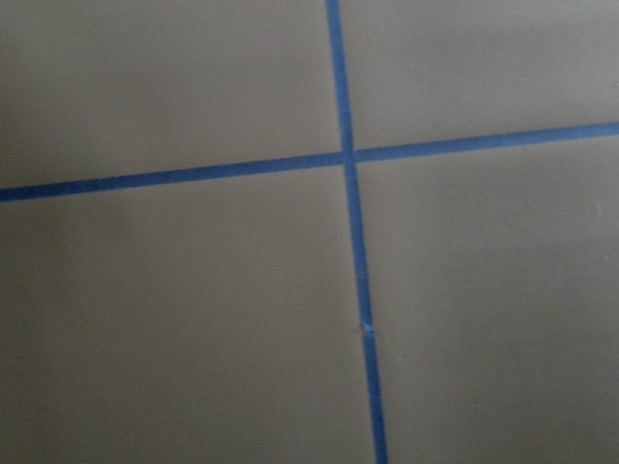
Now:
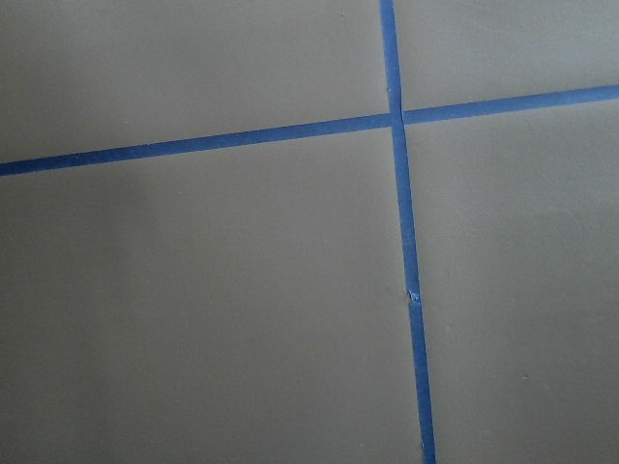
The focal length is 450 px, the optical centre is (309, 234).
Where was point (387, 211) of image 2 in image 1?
[340, 246]
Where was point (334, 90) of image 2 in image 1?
[288, 128]
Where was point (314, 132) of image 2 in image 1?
[269, 169]
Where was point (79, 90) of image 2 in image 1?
[28, 123]
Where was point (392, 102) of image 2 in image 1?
[344, 142]
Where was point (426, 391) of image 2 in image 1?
[379, 421]
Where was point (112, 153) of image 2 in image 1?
[63, 187]
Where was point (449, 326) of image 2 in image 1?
[400, 357]
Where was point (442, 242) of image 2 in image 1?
[393, 275]
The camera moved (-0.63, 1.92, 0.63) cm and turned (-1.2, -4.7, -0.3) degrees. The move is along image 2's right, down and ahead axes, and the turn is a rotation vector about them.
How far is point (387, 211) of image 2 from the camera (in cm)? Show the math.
Same point in image 1: (340, 246)
Lens distortion: small
Corrected for the turn = (340, 246) rotated by (1.2, 4.7, 0.3) degrees = (377, 237)
Parallax in y = 237 - 211 = 26 px
Pixels from centre = 237 - 234 = 3 px
Depth = (focal length * move down - pixels from centre * move ahead) / parallax = (450 * 1.92 - 3 * 0.63) / 26 = (864 - 1.89) / 26 = 862.11 / 26 = 33.2 cm
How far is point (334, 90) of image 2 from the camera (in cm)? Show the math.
Same point in image 1: (288, 128)
Lens distortion: small
Corrected for the turn = (288, 128) rotated by (1.2, 4.7, 0.3) degrees = (326, 118)
Parallax in y = 118 - 90 = 28 px
Pixels from centre = 118 - 234 = -116 px
Depth = (focal length * move down - pixels from centre * move ahead) / parallax = (450 * 1.92 - (-116) * 0.63) / 28 = (864 - (-73.08)) / 28 = 937.08 / 28 = 33.5 cm
